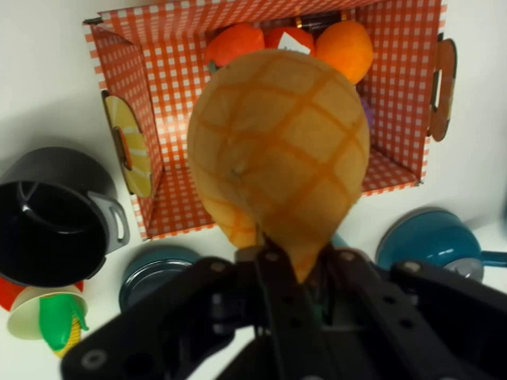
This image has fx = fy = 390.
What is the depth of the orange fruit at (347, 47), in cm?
34.9
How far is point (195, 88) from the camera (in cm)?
37.8
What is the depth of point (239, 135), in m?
0.14
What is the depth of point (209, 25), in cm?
32.5
